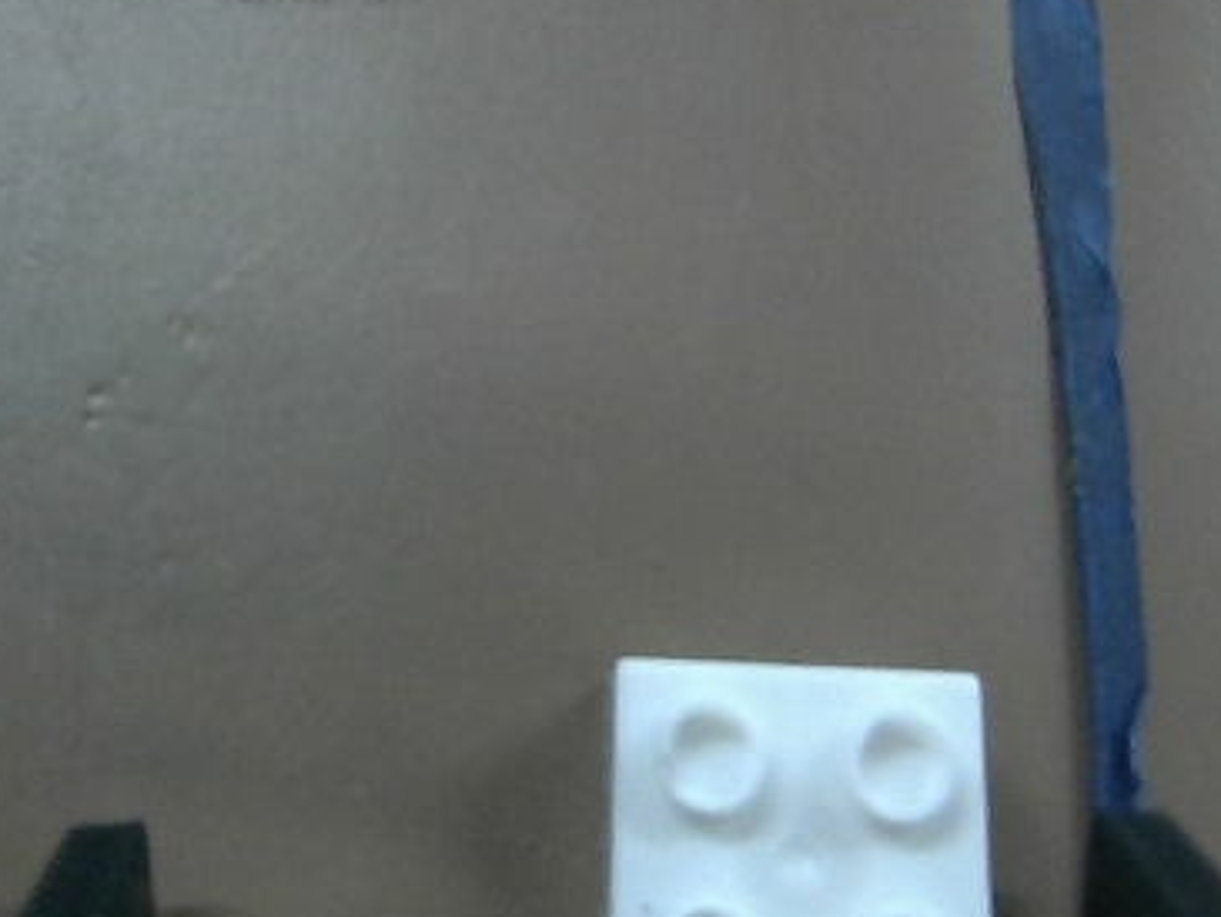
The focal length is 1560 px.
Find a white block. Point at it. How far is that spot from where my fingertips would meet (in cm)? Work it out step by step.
Where the fingertips would meet: at (609, 858), depth: about 16.0 cm
White block: at (797, 885), depth: about 13.0 cm
Ahead = object depth - fingertip depth = 13.0 - 16.0 = -3.0 cm
Right of the fingertips: about 1.3 cm
Down from the fingertips: about -0.9 cm
Distance = sqrt(ahead^2 + right^2 + down^2) = sqrt((-3.0)^2 + 1.3^2 + (-0.9)^2) = 3.4 cm
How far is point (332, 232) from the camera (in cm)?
16.9
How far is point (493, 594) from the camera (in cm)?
15.7
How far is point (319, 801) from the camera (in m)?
0.151
